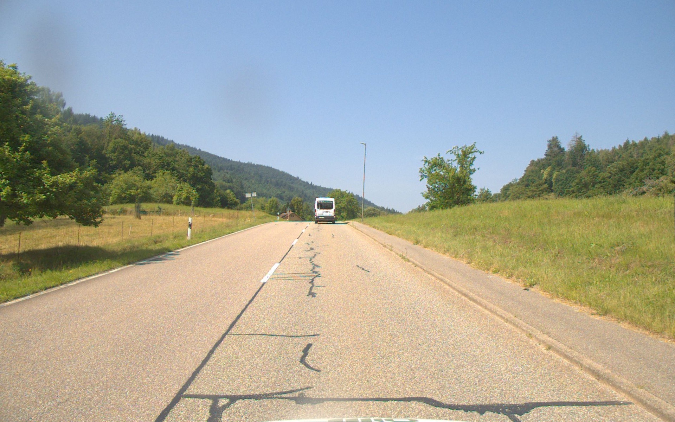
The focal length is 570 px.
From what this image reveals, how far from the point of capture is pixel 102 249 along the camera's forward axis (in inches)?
787

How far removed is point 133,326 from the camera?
7526mm

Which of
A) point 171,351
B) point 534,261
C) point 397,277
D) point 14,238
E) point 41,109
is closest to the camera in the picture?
point 171,351

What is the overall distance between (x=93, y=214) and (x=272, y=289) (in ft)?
31.0

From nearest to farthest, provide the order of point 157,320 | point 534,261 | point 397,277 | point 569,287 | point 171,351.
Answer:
point 171,351 < point 157,320 < point 569,287 < point 534,261 < point 397,277

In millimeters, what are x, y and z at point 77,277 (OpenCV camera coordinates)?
(-5671, 1417, 12103)

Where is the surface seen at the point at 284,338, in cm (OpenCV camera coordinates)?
(-71, 152, 691)

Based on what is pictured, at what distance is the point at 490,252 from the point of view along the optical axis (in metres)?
14.9

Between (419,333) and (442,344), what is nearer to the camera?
(442,344)

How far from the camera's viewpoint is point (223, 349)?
6390mm

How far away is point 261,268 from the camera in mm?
14950

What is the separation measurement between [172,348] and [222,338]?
0.67 metres

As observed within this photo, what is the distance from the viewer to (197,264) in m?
15.7

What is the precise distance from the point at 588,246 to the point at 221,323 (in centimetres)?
745

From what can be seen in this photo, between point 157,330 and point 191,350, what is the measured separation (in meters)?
1.17

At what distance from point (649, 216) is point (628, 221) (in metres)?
0.48

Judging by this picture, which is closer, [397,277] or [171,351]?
[171,351]

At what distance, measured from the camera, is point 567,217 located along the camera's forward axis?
15.3 meters

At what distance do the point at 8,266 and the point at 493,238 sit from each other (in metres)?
13.4

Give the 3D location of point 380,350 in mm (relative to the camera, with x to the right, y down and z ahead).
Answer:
(426, 1532, 6376)

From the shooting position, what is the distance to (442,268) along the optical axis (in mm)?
14088

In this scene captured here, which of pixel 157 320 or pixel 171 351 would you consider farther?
pixel 157 320

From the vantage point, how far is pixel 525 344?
258 inches
